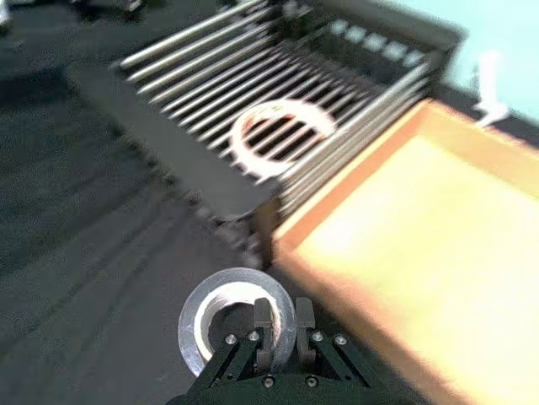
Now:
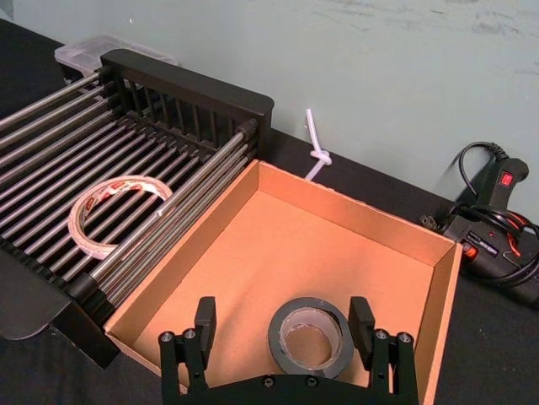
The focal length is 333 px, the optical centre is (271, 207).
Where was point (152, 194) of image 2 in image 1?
[304, 124]
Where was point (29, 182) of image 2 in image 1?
[193, 96]
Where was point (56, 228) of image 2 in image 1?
[219, 139]
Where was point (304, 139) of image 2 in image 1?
[467, 90]
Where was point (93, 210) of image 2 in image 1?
[252, 128]
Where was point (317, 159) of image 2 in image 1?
[483, 114]
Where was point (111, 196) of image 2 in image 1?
[267, 118]
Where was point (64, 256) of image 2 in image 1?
hidden
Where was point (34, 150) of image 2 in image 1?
[201, 66]
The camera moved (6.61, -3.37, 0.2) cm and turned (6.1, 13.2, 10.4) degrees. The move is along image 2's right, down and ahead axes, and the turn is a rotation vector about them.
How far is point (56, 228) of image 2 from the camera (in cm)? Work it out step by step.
In image 1: (219, 139)
Lens distortion: small
With the camera's turn undone = (219, 139) rotated by (-6.1, -13.2, -10.4) degrees = (129, 190)
Parallax in x = 129 - 56 = 73 px
Pixels from centre = 129 - 271 = -142 px
Depth = (focal length * move right - pixels from centre * move ahead) / parallax = (333 * 6.61 - (-142) * 0.2) / 73 = (2201.13 - (-28.4)) / 73 = 2229.53 / 73 = 30.5 cm
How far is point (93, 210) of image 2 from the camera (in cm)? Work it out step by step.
In image 1: (252, 128)
Lens distortion: small
With the camera's turn undone = (252, 128) rotated by (-6.1, -13.2, -10.4) degrees = (163, 174)
Parallax in x = 163 - 93 = 70 px
Pixels from centre = 163 - 271 = -108 px
Depth = (focal length * move right - pixels from centre * move ahead) / parallax = (333 * 6.61 - (-108) * 0.2) / 70 = (2201.13 - (-21.6)) / 70 = 2222.73 / 70 = 31.8 cm
